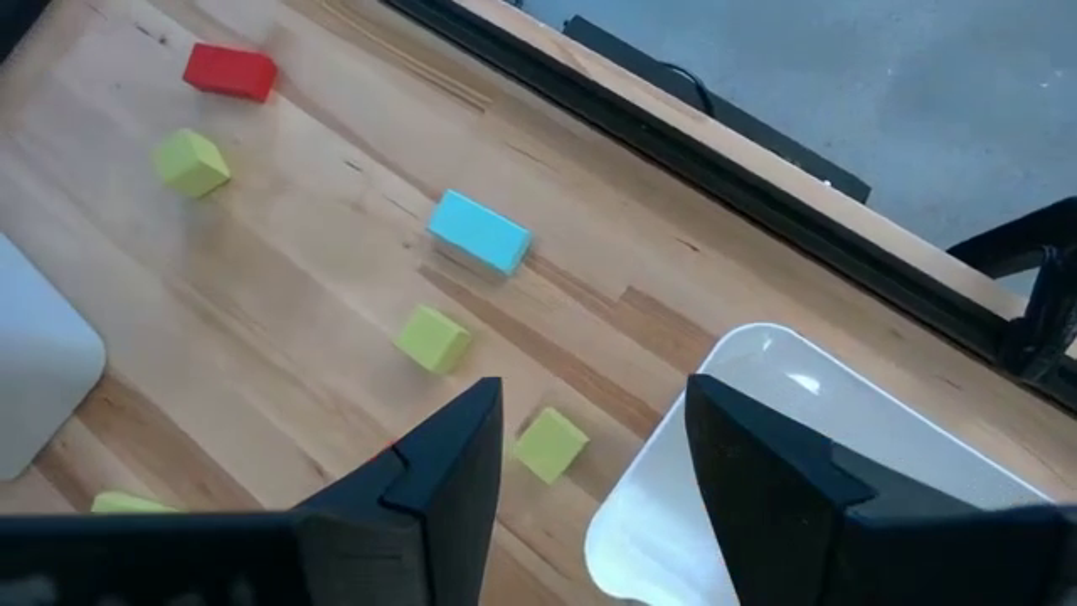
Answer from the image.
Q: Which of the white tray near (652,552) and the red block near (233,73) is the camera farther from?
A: The red block
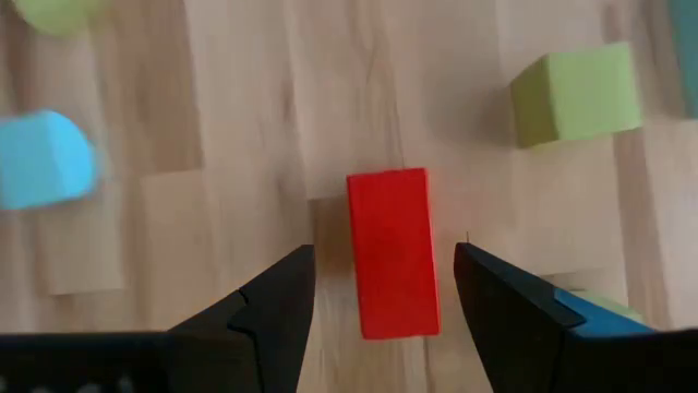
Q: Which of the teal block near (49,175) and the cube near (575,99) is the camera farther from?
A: The teal block
